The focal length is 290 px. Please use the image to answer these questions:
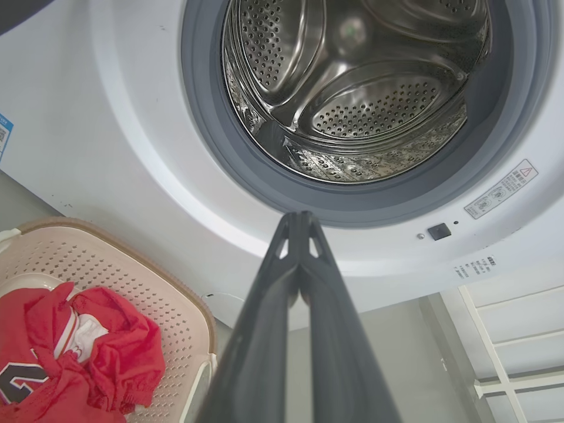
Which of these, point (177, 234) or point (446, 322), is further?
point (446, 322)

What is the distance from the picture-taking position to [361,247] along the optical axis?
406mm

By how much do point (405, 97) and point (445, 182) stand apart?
1.347ft

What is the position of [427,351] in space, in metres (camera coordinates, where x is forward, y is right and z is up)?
(1.341, 0.694, -0.668)

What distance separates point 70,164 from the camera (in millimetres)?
393

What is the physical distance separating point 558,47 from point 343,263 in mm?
332

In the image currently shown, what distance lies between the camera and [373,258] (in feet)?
1.348

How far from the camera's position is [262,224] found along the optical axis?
1.367 feet

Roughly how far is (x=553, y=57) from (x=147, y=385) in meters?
0.590

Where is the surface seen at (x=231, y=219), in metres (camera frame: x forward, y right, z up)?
(0.421, -0.071, -0.011)

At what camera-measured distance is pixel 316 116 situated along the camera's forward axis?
0.703m

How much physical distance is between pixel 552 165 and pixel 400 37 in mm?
411

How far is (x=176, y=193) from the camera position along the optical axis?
0.394 meters

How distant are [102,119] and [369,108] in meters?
0.548

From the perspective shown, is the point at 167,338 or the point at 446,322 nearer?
the point at 167,338

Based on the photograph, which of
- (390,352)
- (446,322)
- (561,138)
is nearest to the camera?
(561,138)

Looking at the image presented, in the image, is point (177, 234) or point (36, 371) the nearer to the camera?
point (36, 371)

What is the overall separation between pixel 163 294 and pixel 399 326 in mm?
1105

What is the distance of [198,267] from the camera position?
0.482 m

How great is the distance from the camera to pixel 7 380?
0.326 m

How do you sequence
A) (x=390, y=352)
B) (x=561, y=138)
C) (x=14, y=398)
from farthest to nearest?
(x=390, y=352), (x=14, y=398), (x=561, y=138)

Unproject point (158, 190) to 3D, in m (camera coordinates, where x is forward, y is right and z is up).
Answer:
(0.389, -0.160, 0.027)

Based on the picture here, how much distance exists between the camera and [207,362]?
42.6 centimetres
